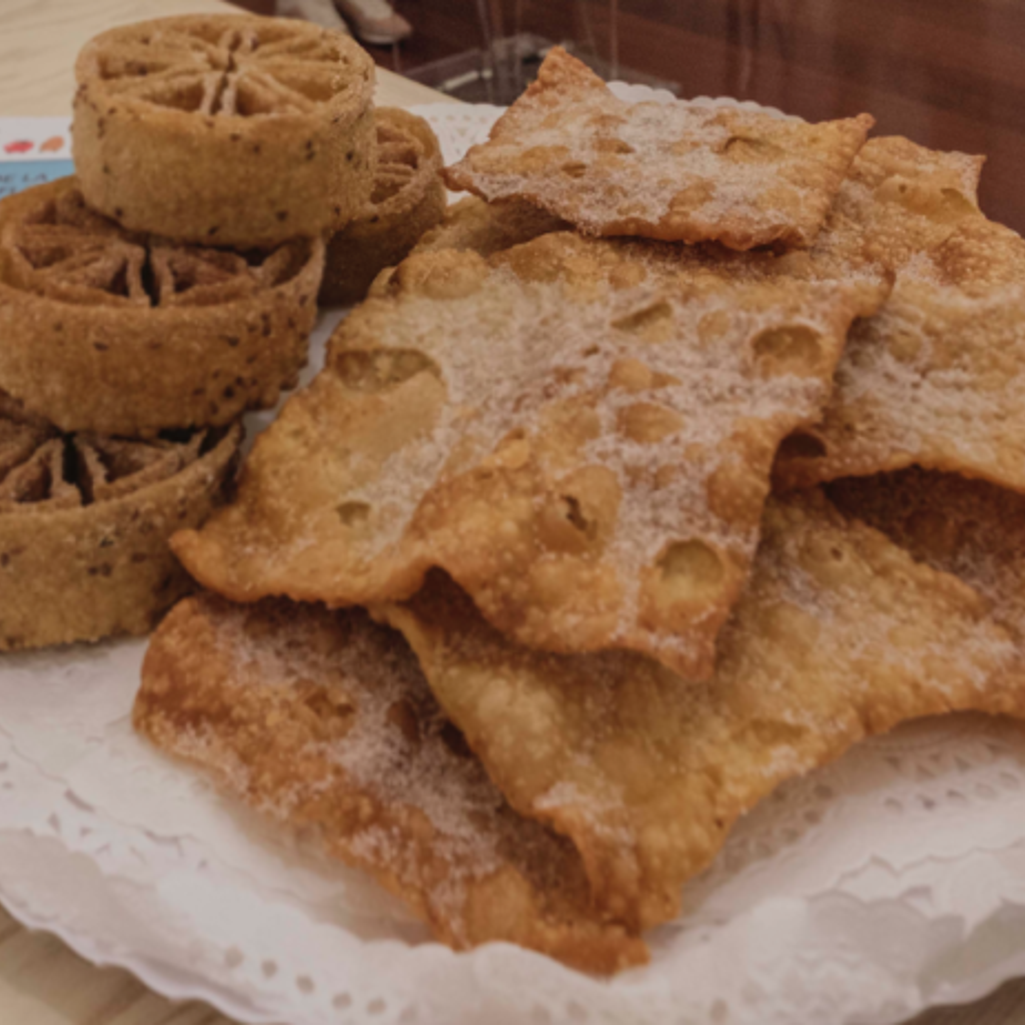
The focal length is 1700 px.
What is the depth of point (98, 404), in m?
0.341
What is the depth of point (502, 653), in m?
0.321
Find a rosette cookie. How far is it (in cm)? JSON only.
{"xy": [134, 316], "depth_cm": 33.1}
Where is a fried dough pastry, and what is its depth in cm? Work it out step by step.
Position in the image: (542, 442)
Endpoints: (176, 542), (875, 302)
Size in pixels = sqrt((875 - 176)^2 + (542 - 302)^2) = 739 px
Real size: about 14.6 cm
Depth = focal length * real size / size in pixels = 1700 * 14.6 / 739 = 33.6 cm
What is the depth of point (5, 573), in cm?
33.0
